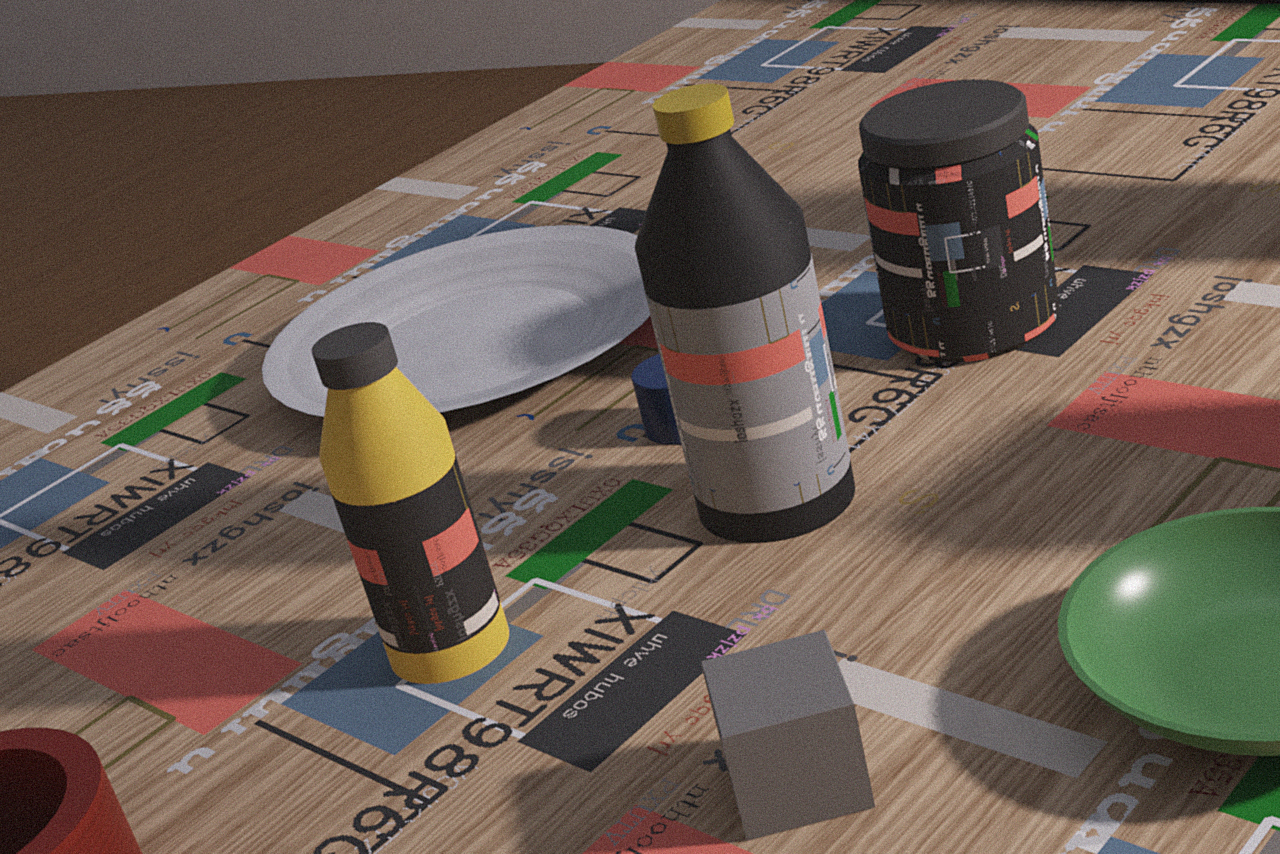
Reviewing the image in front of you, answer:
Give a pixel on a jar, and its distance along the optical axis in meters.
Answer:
(958,220), 0.828 meters

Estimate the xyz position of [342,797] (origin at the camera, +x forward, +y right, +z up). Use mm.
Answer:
(678, -110, -138)

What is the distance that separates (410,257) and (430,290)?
34mm

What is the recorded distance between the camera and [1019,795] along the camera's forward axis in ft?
1.964

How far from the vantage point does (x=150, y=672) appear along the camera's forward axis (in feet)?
2.576

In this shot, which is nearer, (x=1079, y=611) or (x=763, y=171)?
(x=1079, y=611)

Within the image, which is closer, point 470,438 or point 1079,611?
point 1079,611

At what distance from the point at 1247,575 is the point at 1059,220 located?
1.211 ft

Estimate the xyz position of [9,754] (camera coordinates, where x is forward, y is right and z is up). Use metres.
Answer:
(0.668, -0.231, -0.120)

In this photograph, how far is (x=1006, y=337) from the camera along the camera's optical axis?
857mm

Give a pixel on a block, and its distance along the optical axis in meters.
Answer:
[788,734], 0.590 meters

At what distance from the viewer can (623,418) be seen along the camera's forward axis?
2.940 ft

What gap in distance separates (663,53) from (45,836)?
941 millimetres

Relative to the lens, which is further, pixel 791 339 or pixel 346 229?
pixel 346 229

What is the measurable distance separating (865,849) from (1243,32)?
775 millimetres

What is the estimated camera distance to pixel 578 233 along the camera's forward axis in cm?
107.4

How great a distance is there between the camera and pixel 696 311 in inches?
28.35

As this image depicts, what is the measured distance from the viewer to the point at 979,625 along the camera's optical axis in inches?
26.95

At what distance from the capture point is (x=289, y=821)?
67.2 centimetres
